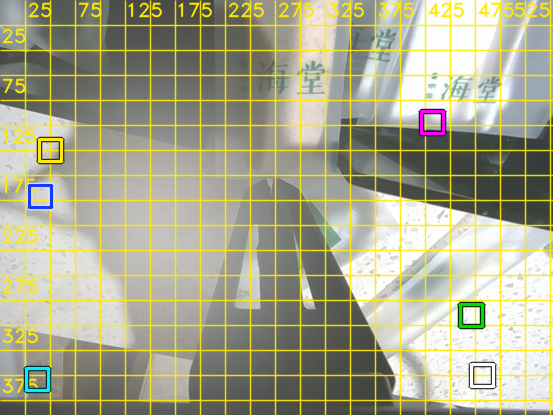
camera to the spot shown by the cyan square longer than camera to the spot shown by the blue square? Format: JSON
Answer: {"result": true}
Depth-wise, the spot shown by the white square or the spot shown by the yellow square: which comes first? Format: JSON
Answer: {"result": "spot shown by the yellow square"}
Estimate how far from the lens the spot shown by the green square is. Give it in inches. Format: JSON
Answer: {"result_in": 8.9}
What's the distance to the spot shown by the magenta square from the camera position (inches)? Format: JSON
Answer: {"result_in": 5.6}
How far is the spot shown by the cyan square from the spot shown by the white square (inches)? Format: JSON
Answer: {"result_in": 27.5}
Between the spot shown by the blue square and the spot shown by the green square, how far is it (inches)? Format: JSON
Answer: {"result_in": 9.4}
